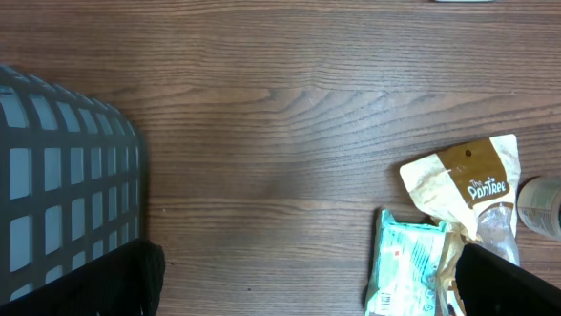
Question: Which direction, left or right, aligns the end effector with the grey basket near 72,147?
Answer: left

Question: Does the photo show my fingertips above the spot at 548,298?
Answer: yes

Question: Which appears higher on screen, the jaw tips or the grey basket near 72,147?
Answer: the grey basket near 72,147

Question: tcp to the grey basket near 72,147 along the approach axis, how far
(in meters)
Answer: 0.106 meters

